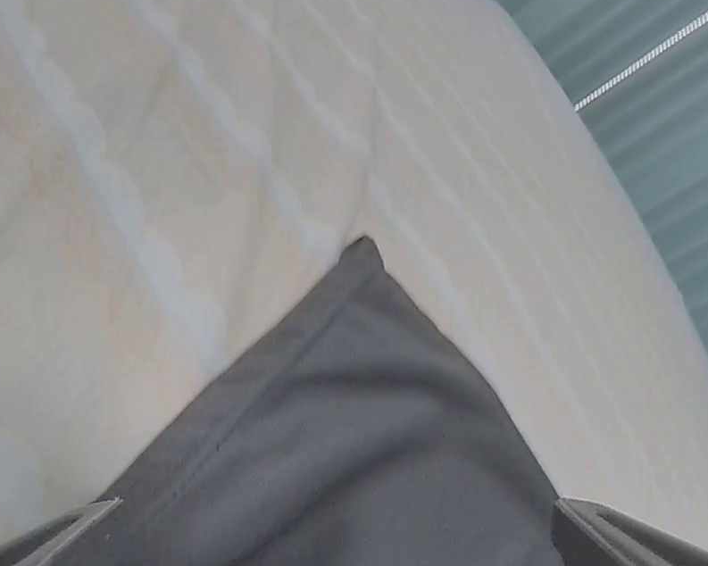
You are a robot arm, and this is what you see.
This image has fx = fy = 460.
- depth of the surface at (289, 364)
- Maybe 17.4 centimeters.
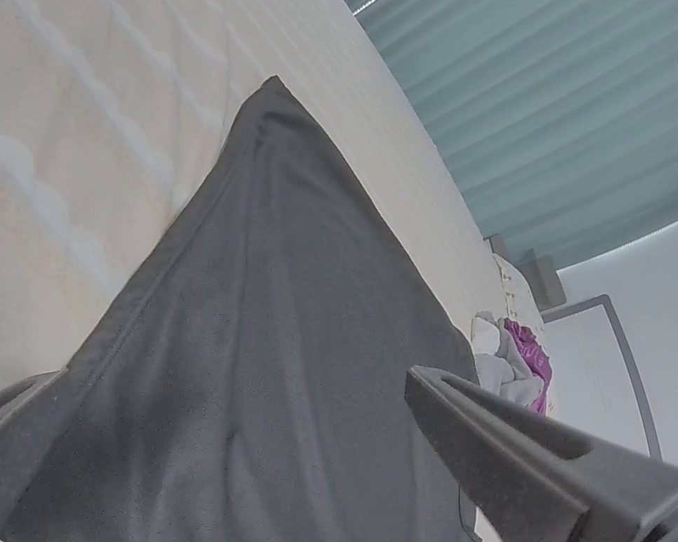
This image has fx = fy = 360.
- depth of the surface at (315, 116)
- Maybe 45.0 centimeters.
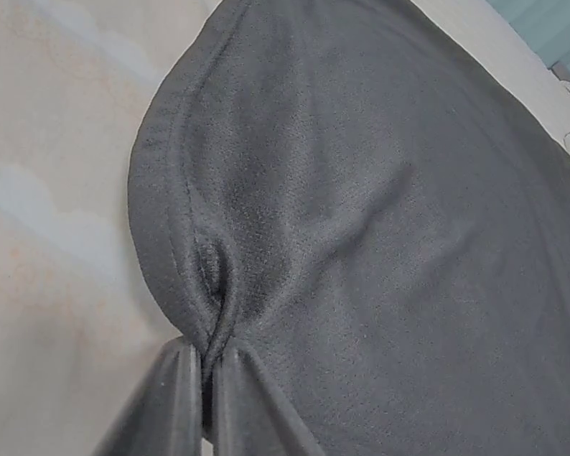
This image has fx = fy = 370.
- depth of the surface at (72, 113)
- Maybe 11.3 centimeters.
